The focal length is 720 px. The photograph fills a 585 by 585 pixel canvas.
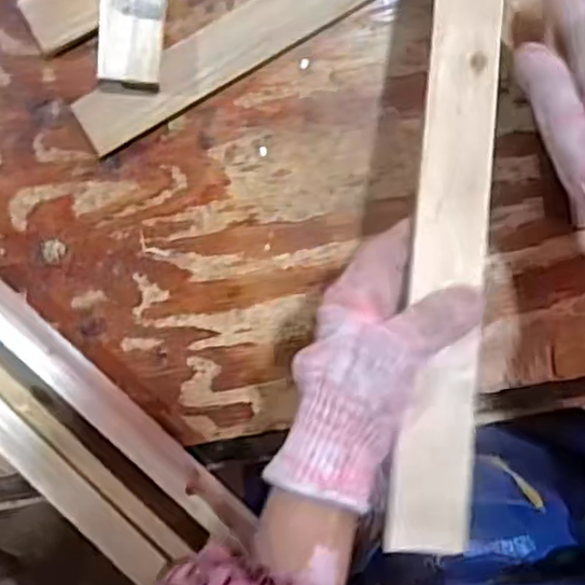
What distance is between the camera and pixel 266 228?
0.521 meters

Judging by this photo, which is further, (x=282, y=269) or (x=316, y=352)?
(x=282, y=269)

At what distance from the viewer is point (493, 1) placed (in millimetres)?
399

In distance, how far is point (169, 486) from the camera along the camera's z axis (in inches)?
20.42

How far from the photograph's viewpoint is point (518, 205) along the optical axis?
51.6cm

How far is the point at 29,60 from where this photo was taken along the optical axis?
0.503 metres

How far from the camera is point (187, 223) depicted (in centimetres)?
52.2

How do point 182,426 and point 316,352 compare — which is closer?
point 316,352

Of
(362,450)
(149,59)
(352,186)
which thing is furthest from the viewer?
(352,186)

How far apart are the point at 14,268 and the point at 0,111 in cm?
11.2

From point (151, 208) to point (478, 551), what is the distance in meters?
0.313

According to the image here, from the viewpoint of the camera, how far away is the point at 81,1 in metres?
0.478

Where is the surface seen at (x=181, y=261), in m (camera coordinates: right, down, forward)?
(-0.079, -0.024, 0.529)

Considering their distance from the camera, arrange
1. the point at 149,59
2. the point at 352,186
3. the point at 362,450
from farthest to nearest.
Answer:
1. the point at 352,186
2. the point at 149,59
3. the point at 362,450

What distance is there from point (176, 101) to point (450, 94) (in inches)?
7.66

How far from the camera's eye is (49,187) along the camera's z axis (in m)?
0.521

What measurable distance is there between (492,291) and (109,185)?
29.1cm

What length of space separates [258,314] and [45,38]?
0.239 m

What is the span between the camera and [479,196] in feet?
1.296

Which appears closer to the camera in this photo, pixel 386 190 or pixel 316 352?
pixel 316 352

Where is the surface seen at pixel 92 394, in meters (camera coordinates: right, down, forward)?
(-0.137, 0.069, 0.514)

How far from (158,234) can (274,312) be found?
0.101m

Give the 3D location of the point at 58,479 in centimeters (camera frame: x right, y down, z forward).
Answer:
(-16.1, 12.8, 52.2)
